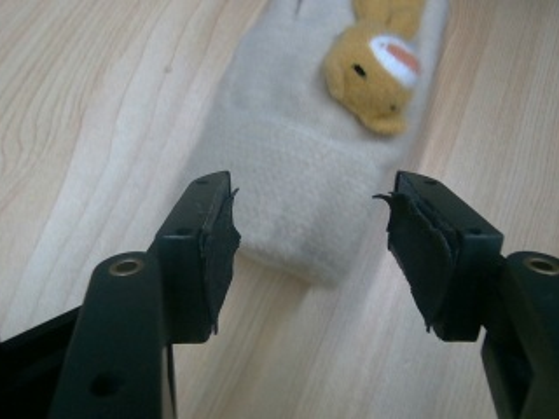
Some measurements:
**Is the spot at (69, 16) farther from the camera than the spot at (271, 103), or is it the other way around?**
the spot at (69, 16)

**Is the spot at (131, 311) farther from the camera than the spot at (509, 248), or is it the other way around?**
the spot at (509, 248)

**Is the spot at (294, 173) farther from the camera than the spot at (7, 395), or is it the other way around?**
the spot at (294, 173)

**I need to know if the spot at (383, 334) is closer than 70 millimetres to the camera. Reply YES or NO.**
NO

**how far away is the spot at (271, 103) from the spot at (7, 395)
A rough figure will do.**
135 millimetres

